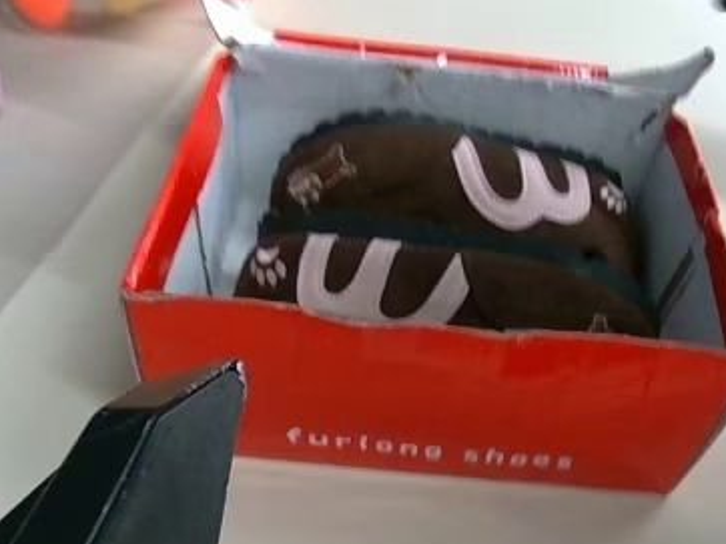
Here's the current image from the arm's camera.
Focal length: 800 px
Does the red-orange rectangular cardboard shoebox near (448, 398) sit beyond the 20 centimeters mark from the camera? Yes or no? Yes.
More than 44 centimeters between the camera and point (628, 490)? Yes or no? No.
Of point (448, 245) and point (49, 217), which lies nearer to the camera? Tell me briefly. Between point (448, 245) and point (49, 217), the lens is nearest to point (448, 245).
